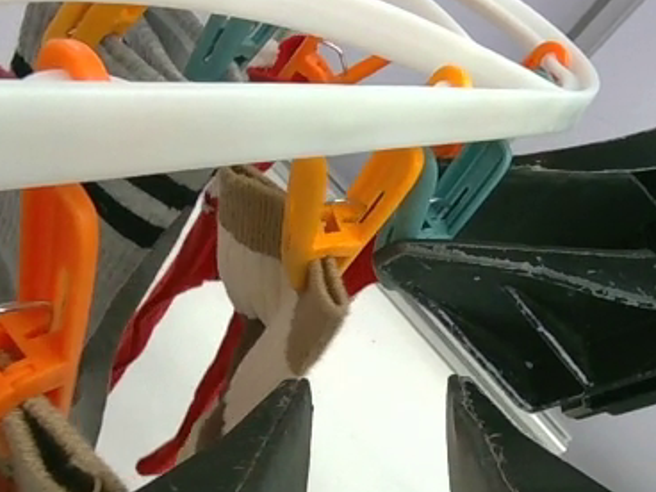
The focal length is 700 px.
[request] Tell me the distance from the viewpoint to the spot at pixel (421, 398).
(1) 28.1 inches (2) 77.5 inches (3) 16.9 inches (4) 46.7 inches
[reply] (1)
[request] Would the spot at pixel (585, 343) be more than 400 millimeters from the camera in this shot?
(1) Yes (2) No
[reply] (2)
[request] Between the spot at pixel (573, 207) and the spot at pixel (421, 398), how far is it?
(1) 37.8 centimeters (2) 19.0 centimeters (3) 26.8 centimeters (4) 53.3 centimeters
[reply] (4)
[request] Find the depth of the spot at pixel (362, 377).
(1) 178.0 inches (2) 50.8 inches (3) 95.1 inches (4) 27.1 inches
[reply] (4)
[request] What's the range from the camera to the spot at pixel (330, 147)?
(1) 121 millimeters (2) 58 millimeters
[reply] (1)
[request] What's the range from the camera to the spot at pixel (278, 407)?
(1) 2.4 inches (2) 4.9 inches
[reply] (2)
